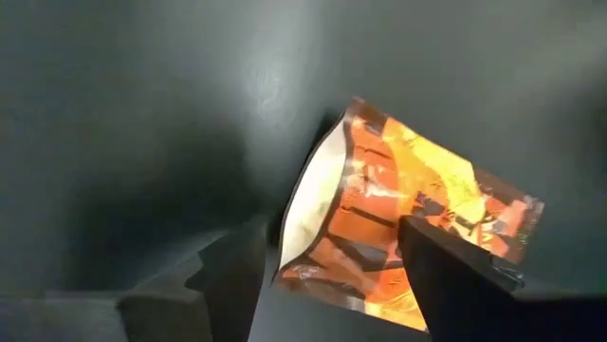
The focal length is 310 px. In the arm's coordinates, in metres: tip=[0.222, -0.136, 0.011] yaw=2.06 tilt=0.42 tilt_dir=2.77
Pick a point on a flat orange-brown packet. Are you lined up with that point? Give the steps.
Flat orange-brown packet: pixel (370, 204)
Where the gripper would land: (334, 227)
Gap right in the picture ≈ 0.010 m
Gap up in the picture ≈ 0.010 m
Picture right, in the arm's axes = (cos(yaw), sin(yaw)) = (cos(2.06), sin(2.06)) = (-0.470, 0.883)
Picture up, in the arm's axes = (-sin(yaw), cos(yaw)) = (-0.883, -0.470)
Move = gap right × picture right + gap up × picture up = 0.010 × (-0.470, 0.883) + 0.010 × (-0.883, -0.470) = (-0.014, 0.004) m
Goal = tip + move = (0.222, -0.136) + (-0.014, 0.004) = (0.208, -0.132) m
Length of the move = √((-0.014)² + 0.004²) = 0.015 m
Lined up (within 0.02 m)? 0.015 < 0.02, so yes
